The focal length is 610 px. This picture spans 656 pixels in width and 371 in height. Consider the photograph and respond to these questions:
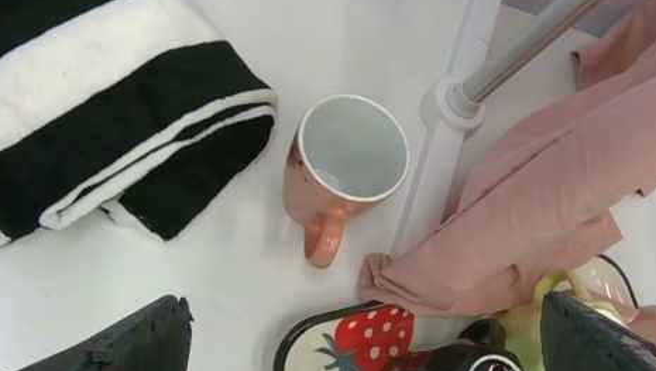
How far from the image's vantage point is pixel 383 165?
1.476 feet

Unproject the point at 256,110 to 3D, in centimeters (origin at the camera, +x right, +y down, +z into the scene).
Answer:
(-5.2, -5.5, 46.3)

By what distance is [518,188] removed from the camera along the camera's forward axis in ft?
1.119

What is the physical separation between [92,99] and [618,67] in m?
0.512

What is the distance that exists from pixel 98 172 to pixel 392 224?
240mm

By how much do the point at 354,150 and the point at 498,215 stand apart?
0.150 m

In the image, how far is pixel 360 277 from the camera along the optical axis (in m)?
0.489

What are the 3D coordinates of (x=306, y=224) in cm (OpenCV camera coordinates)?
(-1.5, 3.1, 47.4)

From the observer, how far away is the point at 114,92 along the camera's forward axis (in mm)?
434

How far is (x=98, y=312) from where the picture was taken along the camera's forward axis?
42.5 centimetres

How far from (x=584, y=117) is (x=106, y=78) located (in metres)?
0.314

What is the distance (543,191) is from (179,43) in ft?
0.928

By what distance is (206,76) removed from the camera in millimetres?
449

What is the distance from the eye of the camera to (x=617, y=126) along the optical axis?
0.292 m

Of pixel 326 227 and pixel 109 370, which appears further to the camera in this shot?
pixel 326 227

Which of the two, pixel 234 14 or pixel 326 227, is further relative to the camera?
pixel 234 14

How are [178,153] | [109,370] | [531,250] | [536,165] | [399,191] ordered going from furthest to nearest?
[399,191] > [178,153] > [531,250] > [536,165] > [109,370]

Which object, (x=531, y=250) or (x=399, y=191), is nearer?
(x=531, y=250)

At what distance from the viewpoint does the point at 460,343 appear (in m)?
0.392

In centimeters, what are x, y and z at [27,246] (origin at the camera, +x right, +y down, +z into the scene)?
(-20.5, 4.2, 42.9)

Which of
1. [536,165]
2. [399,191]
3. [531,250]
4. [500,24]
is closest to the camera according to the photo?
[536,165]

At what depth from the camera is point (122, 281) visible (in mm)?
438

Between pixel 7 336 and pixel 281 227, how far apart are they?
0.664 feet
